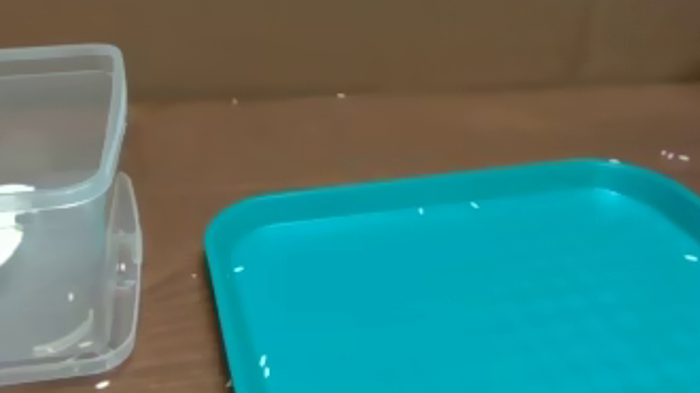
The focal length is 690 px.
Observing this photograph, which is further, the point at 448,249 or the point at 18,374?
the point at 448,249

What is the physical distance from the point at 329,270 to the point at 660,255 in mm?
192

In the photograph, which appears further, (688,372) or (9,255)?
(688,372)

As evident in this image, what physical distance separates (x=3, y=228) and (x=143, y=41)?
0.334 metres

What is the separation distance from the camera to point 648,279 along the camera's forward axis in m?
0.414

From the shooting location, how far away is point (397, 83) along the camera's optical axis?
24.55 inches

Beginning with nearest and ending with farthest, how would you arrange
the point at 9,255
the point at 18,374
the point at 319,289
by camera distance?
the point at 9,255
the point at 18,374
the point at 319,289

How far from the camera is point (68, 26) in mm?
539

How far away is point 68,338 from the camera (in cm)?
31.2

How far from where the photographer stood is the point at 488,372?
0.342m

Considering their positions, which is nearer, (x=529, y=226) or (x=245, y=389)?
(x=245, y=389)

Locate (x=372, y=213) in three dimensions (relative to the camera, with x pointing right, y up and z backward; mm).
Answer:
(12, -11, -454)

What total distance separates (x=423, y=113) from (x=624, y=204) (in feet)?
0.596

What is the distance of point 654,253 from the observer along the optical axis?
43.7cm

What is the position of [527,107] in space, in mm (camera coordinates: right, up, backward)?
(147, 76, -623)

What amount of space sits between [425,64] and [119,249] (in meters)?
0.330

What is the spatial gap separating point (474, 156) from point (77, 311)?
0.332m

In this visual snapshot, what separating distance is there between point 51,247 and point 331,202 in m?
0.210

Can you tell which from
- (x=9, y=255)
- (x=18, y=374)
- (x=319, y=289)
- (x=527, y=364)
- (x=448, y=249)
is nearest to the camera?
(x=9, y=255)

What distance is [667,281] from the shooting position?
1.357 ft

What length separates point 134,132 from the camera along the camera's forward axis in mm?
545

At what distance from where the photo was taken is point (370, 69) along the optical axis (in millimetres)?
611

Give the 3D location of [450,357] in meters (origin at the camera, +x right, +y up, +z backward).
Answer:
(0.047, -0.078, -0.349)
